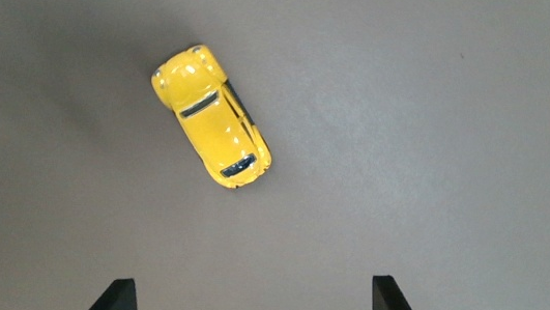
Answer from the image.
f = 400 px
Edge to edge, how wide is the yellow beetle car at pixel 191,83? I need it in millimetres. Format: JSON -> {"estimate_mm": 44}
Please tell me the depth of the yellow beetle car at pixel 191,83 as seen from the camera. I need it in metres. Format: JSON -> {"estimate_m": 0.256}
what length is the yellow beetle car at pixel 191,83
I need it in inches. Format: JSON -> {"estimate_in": 3.9}
